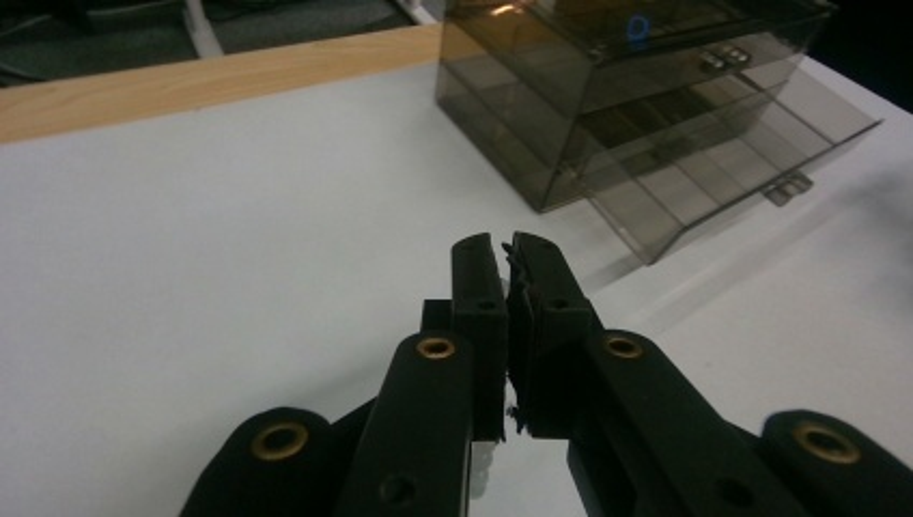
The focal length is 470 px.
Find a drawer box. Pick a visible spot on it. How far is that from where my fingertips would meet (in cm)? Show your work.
Where the fingertips would meet: pixel (499, 285), depth ≈ 11.2 cm
Drawer box: pixel (604, 98), depth ≈ 24.4 cm
Forward = object depth − fingertip depth = 24.4 − 11.2 = 13.2 cm
Right of the fingertips ≈ 6.8 cm
Down from the fingertips ≈ -9.1 cm
Distance = √(forward² + right² + down²) = √(13.2² + 6.8² + (-9.1)²) = 17.4 cm
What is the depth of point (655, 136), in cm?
30.6
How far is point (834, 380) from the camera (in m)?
0.251
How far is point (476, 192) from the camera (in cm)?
30.1
